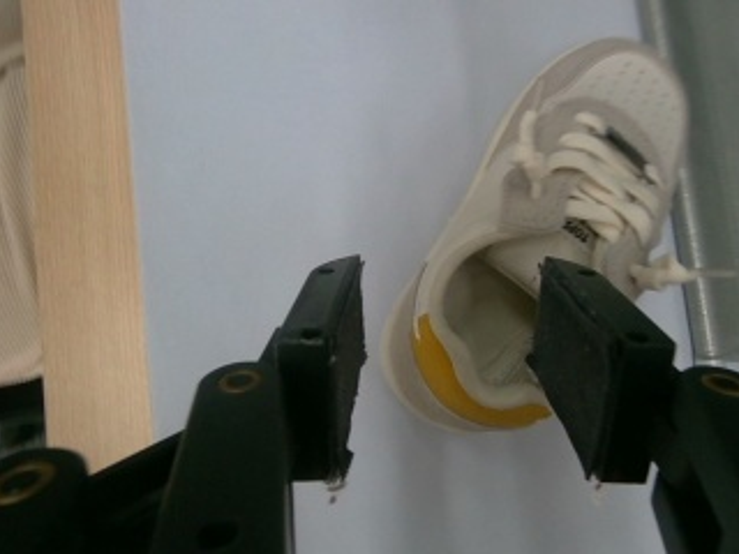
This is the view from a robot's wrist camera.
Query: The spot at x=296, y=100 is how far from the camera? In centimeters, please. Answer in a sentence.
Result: The camera sees the spot at x=296, y=100 at a depth of 20.0 centimeters.
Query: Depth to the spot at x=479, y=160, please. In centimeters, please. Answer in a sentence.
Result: The spot at x=479, y=160 sits 20.5 centimeters from the camera.
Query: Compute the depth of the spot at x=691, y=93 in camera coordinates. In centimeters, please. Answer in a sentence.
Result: The spot at x=691, y=93 sits 21.3 centimeters from the camera.
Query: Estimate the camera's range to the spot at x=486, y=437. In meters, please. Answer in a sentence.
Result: The camera sees the spot at x=486, y=437 at a depth of 0.198 meters.
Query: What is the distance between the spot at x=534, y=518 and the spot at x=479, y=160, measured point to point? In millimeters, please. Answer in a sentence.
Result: The distance separating the spot at x=534, y=518 and the spot at x=479, y=160 is roughly 147 millimeters.
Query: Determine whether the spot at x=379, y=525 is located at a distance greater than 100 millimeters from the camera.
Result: Yes
